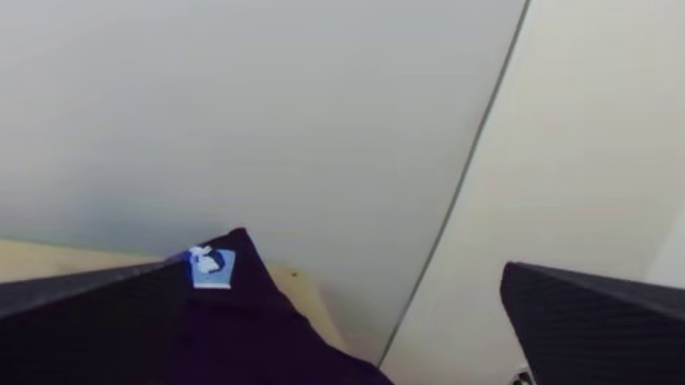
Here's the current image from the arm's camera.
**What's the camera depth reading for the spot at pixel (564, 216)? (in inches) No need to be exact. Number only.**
39

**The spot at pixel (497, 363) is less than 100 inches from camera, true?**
Yep

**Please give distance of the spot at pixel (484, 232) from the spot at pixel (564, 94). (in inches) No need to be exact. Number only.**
12

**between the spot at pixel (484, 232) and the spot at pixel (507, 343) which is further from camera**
spot at pixel (507, 343)

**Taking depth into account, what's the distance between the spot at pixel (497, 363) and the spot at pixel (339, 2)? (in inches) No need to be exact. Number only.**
40

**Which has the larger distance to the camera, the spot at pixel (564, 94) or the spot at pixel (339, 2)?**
spot at pixel (564, 94)

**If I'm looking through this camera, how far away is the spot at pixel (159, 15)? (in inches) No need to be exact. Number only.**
20

